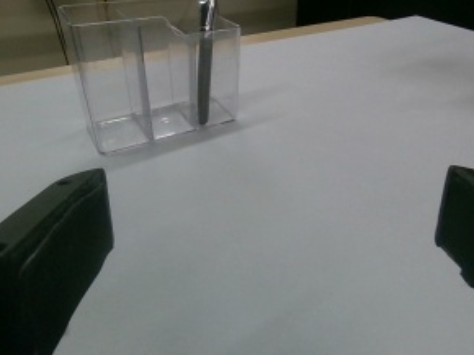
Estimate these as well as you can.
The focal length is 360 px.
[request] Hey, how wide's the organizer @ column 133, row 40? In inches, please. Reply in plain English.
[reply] I'd say 4.9 in.
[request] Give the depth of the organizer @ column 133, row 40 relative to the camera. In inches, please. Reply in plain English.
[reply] 9.5 in.
